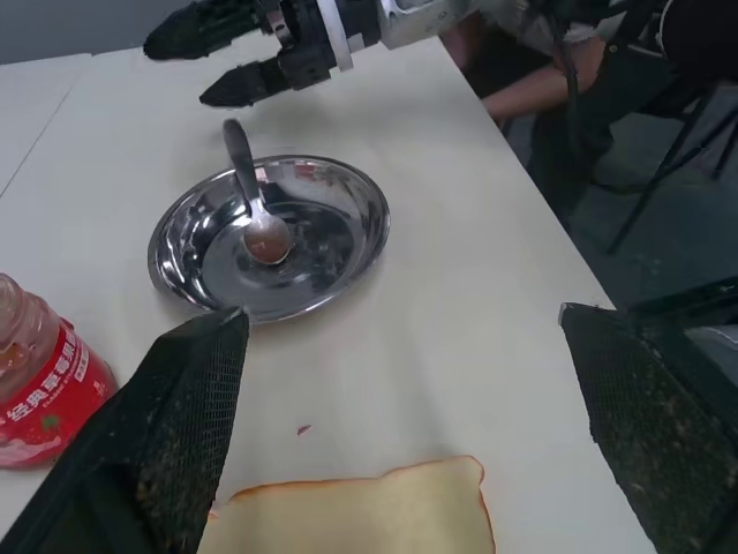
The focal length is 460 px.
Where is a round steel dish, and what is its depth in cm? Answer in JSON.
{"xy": [334, 208], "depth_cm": 28.9}
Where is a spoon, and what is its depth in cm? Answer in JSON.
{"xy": [268, 239], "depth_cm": 27.2}
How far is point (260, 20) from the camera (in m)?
0.271
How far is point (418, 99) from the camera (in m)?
0.394
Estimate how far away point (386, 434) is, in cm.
19.9
